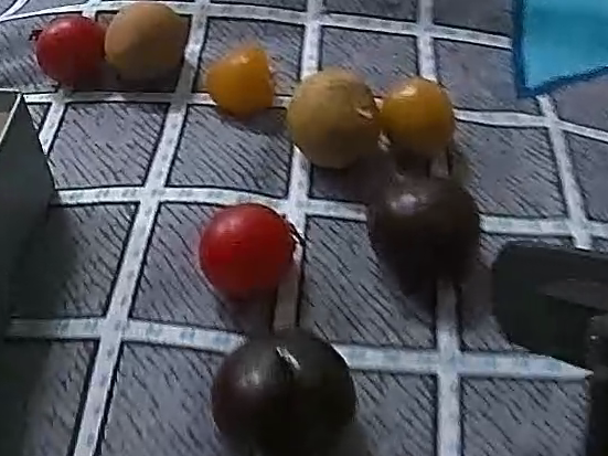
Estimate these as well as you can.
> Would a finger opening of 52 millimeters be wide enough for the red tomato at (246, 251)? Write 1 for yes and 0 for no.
1
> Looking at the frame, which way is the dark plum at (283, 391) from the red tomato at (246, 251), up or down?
down
